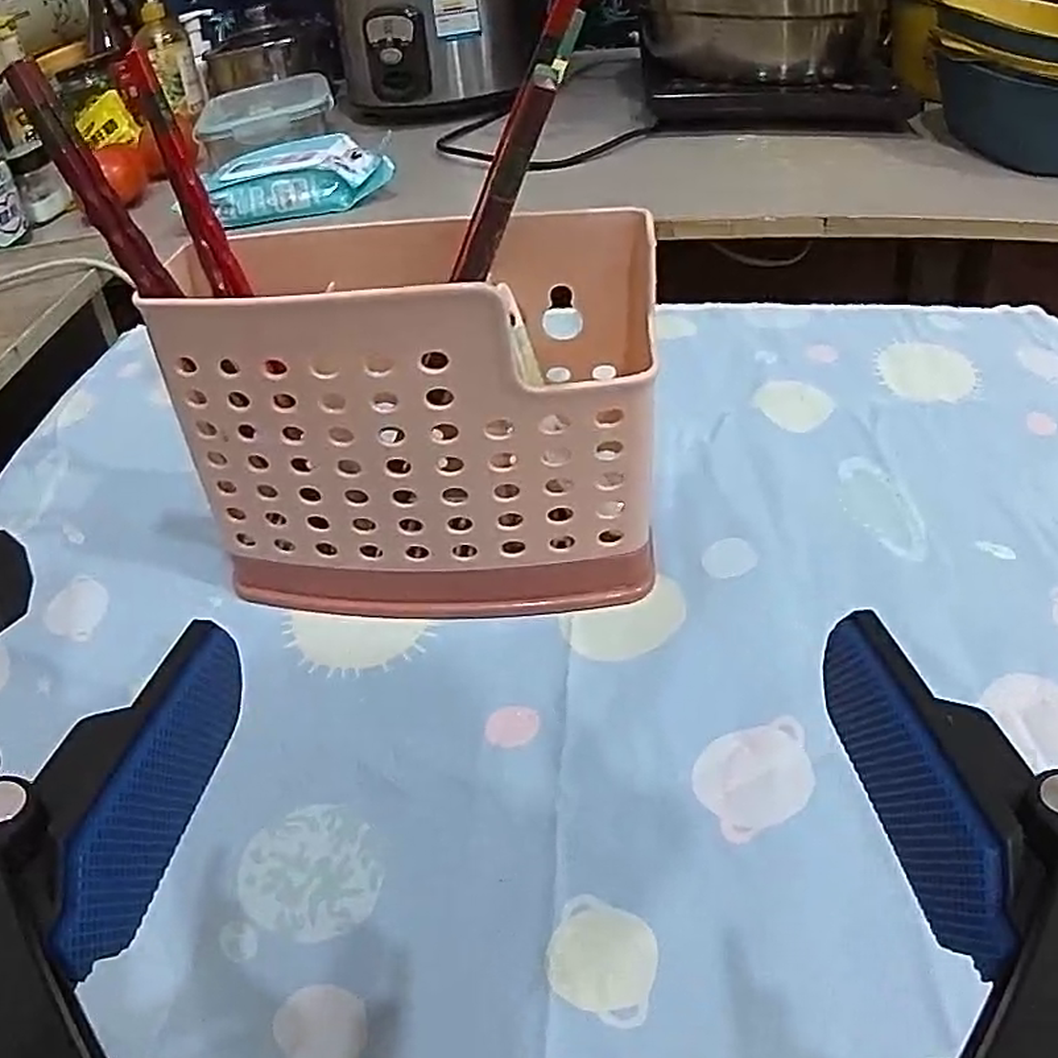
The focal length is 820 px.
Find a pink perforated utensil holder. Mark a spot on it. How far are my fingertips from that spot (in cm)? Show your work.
Where the fingertips would meet: at (542, 637), depth ~ 12.9 cm
Pink perforated utensil holder: at (380, 462), depth ~ 28.8 cm
Ahead = object depth - fingertip depth = 28.8 - 12.9 = 15.9 cm
Right of the fingertips ~ -5.6 cm
Down from the fingertips ~ -1.8 cm
Straight-line distance = sqrt(ahead**2 + right**2 + down**2) = sqrt(15.9**2 + (-5.6)**2 + (-1.8)**2) = 17.0 cm
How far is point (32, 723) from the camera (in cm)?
27.8
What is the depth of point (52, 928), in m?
0.06
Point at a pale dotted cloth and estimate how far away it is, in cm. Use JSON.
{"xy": [556, 921], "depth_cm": 21.6}
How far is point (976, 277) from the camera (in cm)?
67.7
